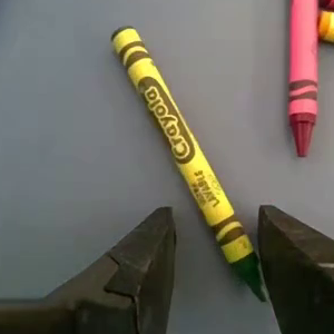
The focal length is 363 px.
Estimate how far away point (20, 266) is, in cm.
10.6
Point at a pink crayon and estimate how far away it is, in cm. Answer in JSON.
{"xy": [303, 58], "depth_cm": 11.2}
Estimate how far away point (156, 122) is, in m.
0.111
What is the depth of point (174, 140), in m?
0.108
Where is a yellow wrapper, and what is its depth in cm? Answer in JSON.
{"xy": [179, 144], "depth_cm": 10.7}
